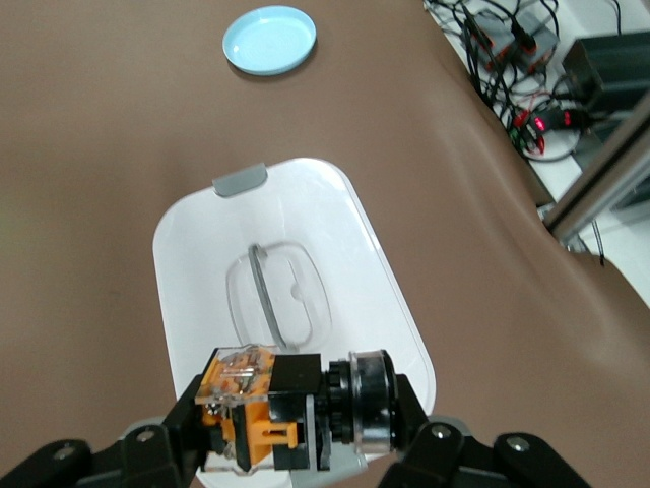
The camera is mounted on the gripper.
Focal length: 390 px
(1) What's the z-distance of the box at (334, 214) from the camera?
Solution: ~0.440 m.
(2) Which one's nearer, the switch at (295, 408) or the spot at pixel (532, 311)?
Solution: The switch at (295, 408).
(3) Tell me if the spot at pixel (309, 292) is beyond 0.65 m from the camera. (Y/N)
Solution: N.
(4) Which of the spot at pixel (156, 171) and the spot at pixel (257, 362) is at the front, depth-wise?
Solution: The spot at pixel (257, 362).
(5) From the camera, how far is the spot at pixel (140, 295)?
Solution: ~0.589 m.
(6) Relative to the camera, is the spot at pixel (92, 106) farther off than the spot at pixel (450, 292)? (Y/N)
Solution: Y.
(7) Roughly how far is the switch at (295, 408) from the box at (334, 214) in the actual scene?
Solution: ~0.331 m.
